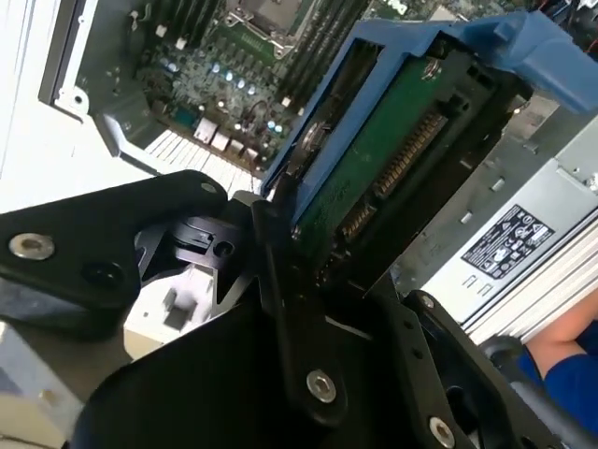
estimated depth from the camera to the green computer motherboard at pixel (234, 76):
39.0 centimeters
